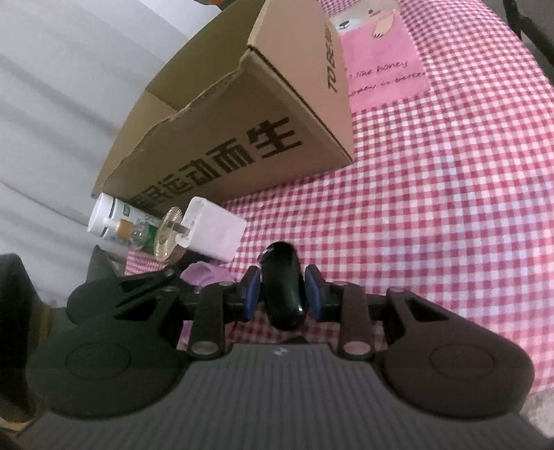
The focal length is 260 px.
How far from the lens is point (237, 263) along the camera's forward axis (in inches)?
8.72

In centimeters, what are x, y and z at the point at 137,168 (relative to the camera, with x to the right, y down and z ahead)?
(-12.9, -4.2, 20.6)

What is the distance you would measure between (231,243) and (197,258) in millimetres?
42

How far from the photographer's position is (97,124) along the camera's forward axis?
3.401 ft

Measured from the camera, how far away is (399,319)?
0.225 feet

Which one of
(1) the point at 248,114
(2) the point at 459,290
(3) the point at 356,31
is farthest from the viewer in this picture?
(3) the point at 356,31

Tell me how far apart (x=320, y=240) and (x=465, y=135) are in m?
0.126

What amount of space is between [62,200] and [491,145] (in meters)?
1.393

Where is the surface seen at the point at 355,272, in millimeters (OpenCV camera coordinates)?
(46, 35, 153)

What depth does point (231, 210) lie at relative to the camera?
25.6 cm

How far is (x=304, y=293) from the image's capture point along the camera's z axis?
0.463ft

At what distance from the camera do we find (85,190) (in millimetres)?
1004

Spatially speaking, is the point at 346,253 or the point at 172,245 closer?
the point at 346,253

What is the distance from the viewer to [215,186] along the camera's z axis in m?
0.232

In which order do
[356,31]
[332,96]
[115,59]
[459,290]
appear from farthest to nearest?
[115,59] → [356,31] → [332,96] → [459,290]

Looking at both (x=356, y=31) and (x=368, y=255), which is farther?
(x=356, y=31)

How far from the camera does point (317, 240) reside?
0.585 feet

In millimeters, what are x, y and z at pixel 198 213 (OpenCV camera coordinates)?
(-65, -2, 201)

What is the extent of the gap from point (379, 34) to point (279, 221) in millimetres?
233

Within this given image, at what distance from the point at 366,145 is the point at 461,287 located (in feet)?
0.395

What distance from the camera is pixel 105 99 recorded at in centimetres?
104.5

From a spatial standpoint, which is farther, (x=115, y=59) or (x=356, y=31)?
(x=115, y=59)
